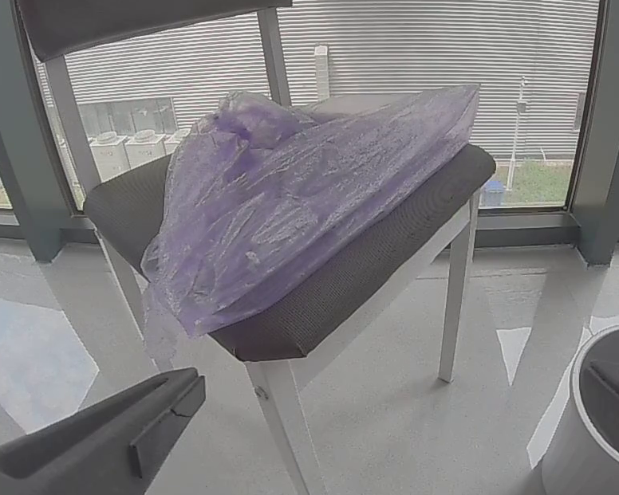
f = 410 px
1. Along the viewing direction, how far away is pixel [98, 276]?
About 106.8 cm
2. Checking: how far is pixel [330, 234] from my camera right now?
About 31.5 cm
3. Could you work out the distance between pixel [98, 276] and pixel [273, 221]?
About 92.8 cm
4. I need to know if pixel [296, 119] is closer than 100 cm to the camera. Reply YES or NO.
YES
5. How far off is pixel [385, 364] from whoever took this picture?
About 75.5 cm
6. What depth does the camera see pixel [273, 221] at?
About 31.3 cm
